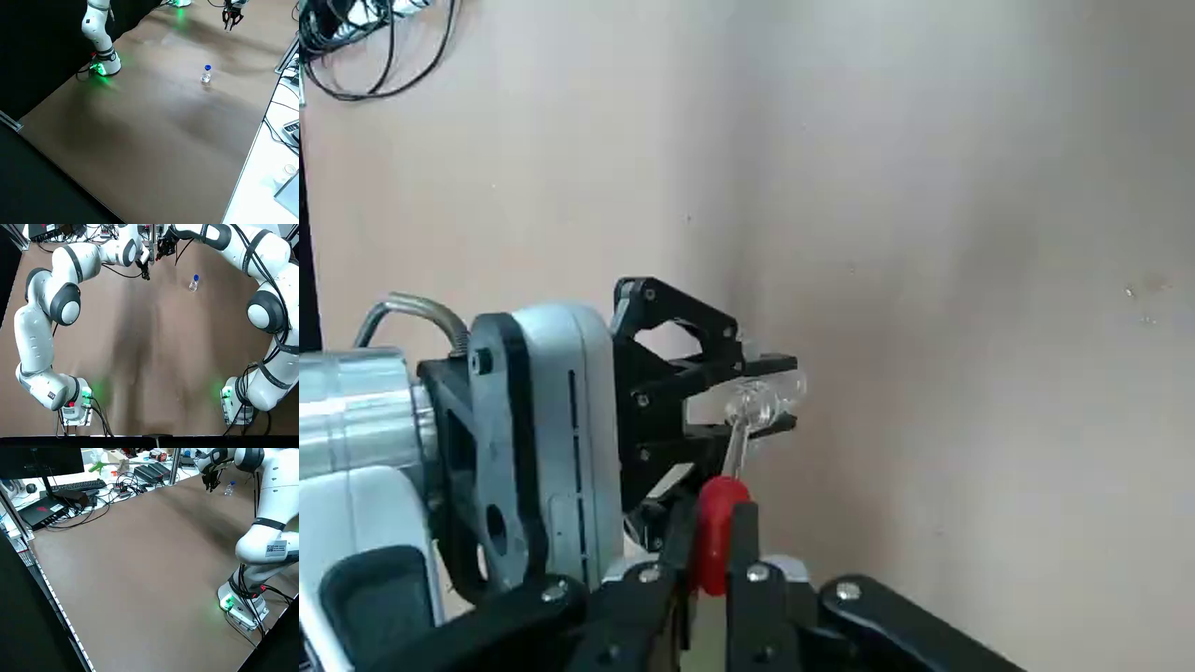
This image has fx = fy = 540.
Q: From this vantage point, how far off is point 702,433 in millimetres? A rough figure will do. Tell me briefly.
A: 279 mm or so.
Q: Range to the red dropper seen at 716,529 in millimetres? A rough figure will do. Tell me briefly.
A: Estimated at 141 mm.
Q: depth from camera for point 967,77
(Unit: millimetres) A rough figure will do. Tell me briefly.
A: Estimated at 366 mm.
Q: Ranking point 538,435 and point 1139,411 by distance from the camera, which comes out farther? Tell me briefly.
A: Point 1139,411 sits farther back.
Q: With point 844,644 as zero, what's the depth of point 999,107 in millimetres? A rough figure will do. Tell me briefly.
A: About 260 mm.
